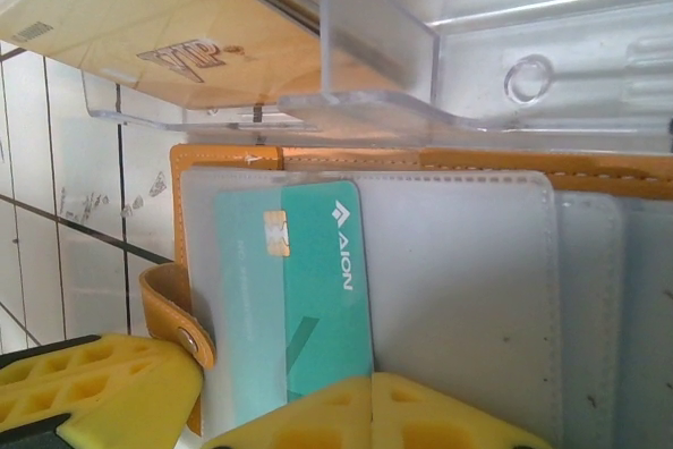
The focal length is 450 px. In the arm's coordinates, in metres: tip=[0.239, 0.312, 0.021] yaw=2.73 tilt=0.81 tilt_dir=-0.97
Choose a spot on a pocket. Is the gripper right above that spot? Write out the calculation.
Pocket: at (465, 286)
Spot straight below the gripper: (395, 387)
Error right in the picture ≈ 0.022 m
Error up in the picture ≈ 0.026 m
Picture right, in the arm's axes = (cos(yaw), sin(yaw)) = (cos(2.73), sin(2.73)) = (-0.916, 0.400)
Picture up, in the arm's axes = (-sin(yaw), cos(yaw)) = (-0.400, -0.916)
Move = error right × picture right + error up × picture up = 0.022 × (-0.916, 0.400) + 0.026 × (-0.400, -0.916) = (-0.031, -0.015) m
New position = tip + move = (0.239, 0.312) + (-0.031, -0.015) = (0.208, 0.297) m
Length of the move = √((-0.031)² + (-0.015)²) = 0.034 m
Lined up (within 0.02 m)? 0.034 ≥ 0.02, so no
